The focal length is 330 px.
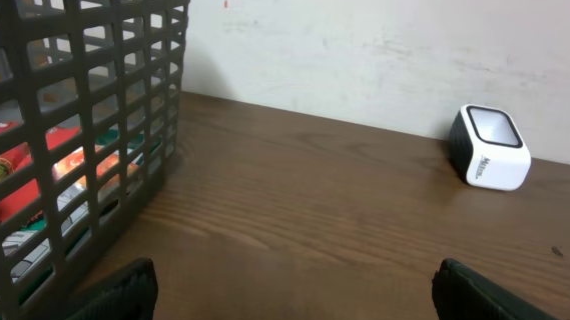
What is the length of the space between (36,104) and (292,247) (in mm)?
240

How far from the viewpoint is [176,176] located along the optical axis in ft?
1.319

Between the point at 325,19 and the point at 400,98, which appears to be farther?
the point at 400,98

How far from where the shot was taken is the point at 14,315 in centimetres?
18.5

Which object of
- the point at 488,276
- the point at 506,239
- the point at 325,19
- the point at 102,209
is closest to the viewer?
the point at 102,209

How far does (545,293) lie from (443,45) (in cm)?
38.7

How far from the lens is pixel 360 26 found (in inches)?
21.03

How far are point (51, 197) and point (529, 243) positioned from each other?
1.569 feet

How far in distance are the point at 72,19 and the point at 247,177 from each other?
27.6 cm

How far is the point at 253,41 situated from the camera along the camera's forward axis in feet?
1.882

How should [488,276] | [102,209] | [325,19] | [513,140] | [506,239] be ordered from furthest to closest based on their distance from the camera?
[325,19]
[513,140]
[506,239]
[488,276]
[102,209]

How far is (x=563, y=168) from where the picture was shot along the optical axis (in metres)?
0.574

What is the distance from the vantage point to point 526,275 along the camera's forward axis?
0.336 meters

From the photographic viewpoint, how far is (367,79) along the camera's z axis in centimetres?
57.4

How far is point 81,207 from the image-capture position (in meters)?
0.237

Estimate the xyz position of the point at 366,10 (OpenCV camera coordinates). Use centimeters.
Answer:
(13.1, -24.2, 52.1)

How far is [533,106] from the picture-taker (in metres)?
0.555

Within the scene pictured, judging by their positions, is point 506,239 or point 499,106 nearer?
point 506,239

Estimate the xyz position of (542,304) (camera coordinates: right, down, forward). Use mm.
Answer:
(251, 141, 306)

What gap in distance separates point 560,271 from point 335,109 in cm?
40.2

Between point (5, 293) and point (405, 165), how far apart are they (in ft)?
1.557

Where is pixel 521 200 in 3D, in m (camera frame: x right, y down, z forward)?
(0.345, 0.059, 0.461)
